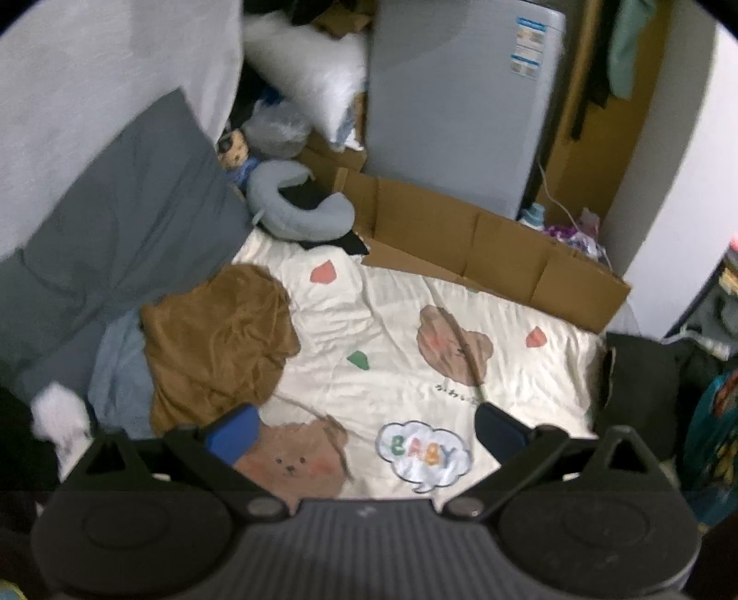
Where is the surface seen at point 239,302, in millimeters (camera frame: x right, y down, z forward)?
(-280, -57, 699)

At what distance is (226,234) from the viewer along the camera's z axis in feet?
2.408

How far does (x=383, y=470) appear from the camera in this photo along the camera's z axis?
0.562m

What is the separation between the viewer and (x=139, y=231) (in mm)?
545

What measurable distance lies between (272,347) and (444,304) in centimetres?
42.3

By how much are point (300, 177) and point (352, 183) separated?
0.146 m

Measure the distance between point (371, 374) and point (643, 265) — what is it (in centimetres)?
70.3

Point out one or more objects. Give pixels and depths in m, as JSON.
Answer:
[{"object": "pale blue garment", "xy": [118, 369], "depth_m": 0.499}, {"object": "folded black garment", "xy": [641, 383], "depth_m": 0.590}, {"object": "crumpled brown garment", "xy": [217, 342], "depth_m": 0.575}, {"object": "grey pillow", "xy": [111, 249], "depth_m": 0.501}, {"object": "cream bear-print blanket", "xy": [392, 333], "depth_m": 0.759}]

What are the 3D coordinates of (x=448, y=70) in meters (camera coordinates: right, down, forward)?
(0.182, -0.588, 0.595)

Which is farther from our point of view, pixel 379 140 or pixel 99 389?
pixel 379 140

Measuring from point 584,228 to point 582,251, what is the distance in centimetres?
14.2

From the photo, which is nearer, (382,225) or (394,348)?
(394,348)

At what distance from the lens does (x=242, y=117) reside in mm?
788

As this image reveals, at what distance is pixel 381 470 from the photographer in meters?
0.561

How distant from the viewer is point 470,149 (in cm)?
72.1

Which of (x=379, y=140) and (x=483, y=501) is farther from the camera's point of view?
(x=379, y=140)

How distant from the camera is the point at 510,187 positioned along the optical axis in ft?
2.434

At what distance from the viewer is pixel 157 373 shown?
20.04 inches
